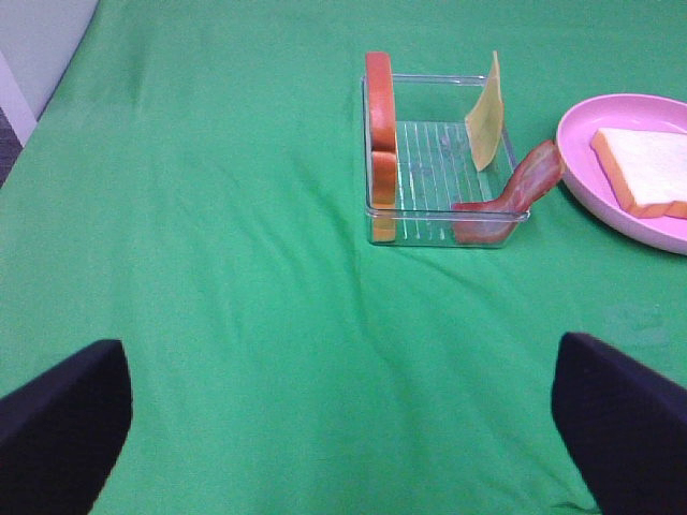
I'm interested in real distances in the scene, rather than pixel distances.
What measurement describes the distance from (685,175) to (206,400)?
451 millimetres

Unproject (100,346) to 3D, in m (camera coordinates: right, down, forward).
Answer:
(-0.050, 0.023, 0.110)

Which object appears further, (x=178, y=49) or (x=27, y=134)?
(x=178, y=49)

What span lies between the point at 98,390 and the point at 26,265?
38.3 centimetres

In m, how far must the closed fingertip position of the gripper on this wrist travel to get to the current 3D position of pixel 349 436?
0.25

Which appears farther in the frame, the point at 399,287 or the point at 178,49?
the point at 178,49

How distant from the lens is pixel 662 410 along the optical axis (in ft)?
0.28

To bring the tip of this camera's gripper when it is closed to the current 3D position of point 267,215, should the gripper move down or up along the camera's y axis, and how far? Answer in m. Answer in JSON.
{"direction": "up", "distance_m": 0.049}

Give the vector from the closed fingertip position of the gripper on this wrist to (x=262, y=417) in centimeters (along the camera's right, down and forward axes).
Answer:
(-5.3, 9.1, 23.6)

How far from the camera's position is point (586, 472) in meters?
0.11

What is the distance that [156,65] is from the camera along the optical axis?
0.62 meters

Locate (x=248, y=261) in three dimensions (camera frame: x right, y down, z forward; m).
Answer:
(-0.077, 0.023, 0.440)

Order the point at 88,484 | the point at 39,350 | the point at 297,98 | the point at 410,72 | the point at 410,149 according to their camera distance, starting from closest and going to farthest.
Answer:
the point at 88,484 → the point at 39,350 → the point at 410,149 → the point at 297,98 → the point at 410,72

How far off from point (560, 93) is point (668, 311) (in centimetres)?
29.3

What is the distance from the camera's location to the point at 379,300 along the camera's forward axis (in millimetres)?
421

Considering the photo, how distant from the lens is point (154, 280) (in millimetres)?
424

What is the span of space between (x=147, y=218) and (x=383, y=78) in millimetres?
235

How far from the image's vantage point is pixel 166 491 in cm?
32.5

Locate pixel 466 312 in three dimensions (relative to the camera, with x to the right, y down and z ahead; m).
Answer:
(0.098, 0.062, 0.417)

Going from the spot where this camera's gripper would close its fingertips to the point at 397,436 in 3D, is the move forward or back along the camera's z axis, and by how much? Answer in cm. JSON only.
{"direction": "forward", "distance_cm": 23.2}

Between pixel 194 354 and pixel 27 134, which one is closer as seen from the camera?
pixel 194 354

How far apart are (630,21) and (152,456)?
2.544ft

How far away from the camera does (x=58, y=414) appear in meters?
0.09

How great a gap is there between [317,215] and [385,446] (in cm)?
20.9

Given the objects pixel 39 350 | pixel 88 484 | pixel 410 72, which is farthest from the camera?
pixel 410 72

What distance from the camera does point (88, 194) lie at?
0.48 metres

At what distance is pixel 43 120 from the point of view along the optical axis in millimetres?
546
